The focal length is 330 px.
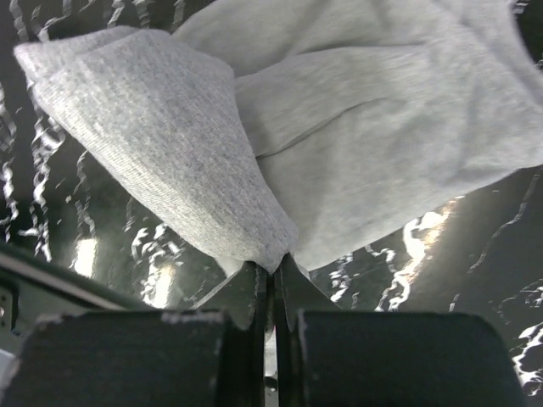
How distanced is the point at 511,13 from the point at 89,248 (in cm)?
39.0

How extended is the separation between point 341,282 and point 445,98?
0.551 feet

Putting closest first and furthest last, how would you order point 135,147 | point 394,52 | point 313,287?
point 313,287
point 135,147
point 394,52

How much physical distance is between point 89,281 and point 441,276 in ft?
1.127

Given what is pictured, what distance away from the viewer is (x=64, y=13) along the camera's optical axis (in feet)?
0.817

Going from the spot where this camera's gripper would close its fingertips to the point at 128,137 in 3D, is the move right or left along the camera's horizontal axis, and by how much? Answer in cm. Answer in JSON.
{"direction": "left", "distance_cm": 5.2}

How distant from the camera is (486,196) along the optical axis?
0.247 m

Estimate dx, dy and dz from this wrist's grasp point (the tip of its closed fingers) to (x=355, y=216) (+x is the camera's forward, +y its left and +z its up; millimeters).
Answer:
(95, -61, 12)

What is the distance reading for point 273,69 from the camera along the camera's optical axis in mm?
227

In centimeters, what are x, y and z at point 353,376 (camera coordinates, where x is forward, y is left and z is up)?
(3.0, -0.7, -1.6)

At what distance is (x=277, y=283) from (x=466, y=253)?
0.752 feet

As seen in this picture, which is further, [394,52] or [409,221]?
[409,221]

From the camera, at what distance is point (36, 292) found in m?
0.365

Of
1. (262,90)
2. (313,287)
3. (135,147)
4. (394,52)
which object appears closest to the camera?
(313,287)

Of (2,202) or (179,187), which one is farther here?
(2,202)

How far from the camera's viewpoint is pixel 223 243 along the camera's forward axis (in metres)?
0.125

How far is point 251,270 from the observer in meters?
0.108

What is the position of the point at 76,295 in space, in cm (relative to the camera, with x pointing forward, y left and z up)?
(35.9, 21.6, -9.7)

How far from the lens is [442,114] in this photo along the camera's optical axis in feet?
0.744

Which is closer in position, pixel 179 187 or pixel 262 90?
pixel 179 187

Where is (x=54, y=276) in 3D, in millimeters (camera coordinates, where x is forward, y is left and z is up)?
(355, 238, -75)

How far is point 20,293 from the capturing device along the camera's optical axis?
36.9cm

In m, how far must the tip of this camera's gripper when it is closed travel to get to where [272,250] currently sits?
0.026

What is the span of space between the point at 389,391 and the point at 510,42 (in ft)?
0.849

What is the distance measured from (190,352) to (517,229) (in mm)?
294

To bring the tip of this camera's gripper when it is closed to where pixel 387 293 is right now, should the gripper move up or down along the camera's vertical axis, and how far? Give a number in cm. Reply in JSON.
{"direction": "down", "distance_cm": 5.7}

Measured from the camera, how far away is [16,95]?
0.921 ft
